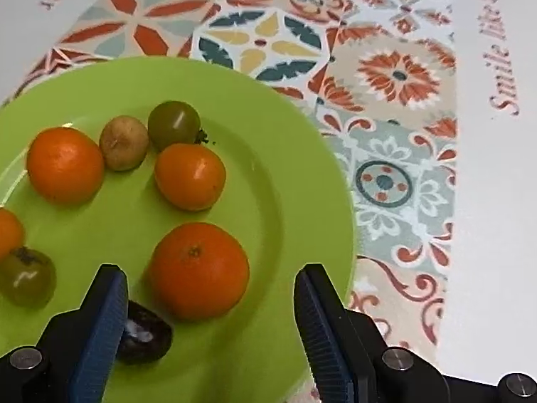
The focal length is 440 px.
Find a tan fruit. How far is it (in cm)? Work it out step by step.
Pixel: (124, 140)
Edge pixels: (117, 116), (132, 169)
Size in the image = sqrt((132 - 117)^2 + (169 - 116)^2) = 55 px
Physical size ≈ 2.8 cm
Distance = focal length * physical size / size in the image = 440 * 2.8 / 55 = 22.4 cm
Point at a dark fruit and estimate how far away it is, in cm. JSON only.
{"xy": [147, 337], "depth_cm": 15.8}
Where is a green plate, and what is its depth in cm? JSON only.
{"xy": [230, 369], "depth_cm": 15.8}
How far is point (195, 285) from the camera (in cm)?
16.4
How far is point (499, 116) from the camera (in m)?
0.249
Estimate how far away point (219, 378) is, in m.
0.156
